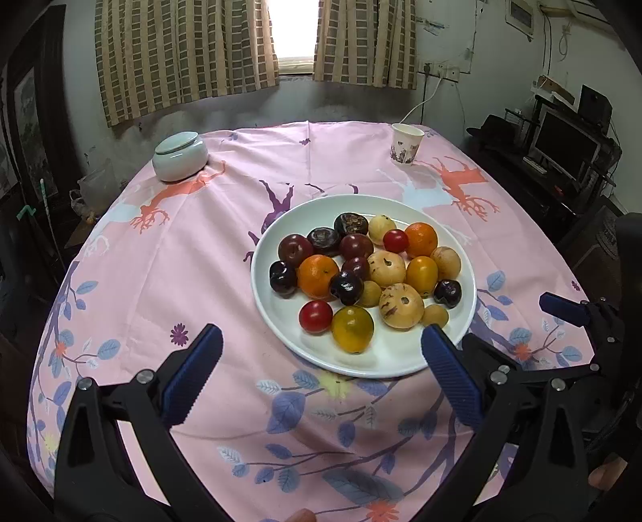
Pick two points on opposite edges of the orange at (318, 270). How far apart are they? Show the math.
Physical span: about 4.3 cm
Endpoints: (308, 296), (324, 255)
Apparent span = sqrt((324 - 308)^2 + (296 - 255)^2) = 44 px
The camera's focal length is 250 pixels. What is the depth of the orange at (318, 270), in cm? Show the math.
Distance = focal length * physical span / apparent span = 250 * 4.3 / 44 = 24.4 cm
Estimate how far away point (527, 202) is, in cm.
76.7
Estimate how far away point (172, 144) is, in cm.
42.7
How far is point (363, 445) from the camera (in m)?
0.161
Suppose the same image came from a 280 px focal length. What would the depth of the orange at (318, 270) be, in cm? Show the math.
Distance = focal length * physical span / apparent span = 280 * 4.3 / 44 = 27.4 cm
